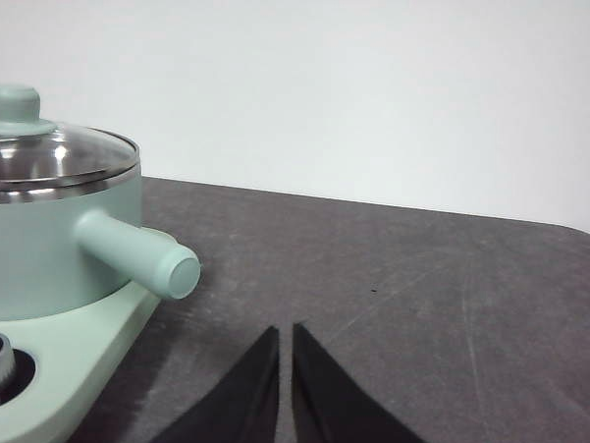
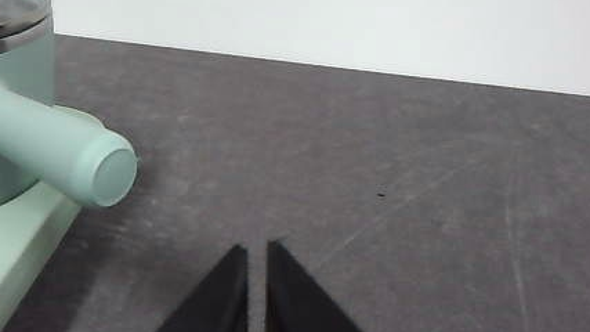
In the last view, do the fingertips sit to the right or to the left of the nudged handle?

Right

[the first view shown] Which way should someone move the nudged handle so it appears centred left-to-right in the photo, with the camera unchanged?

Right

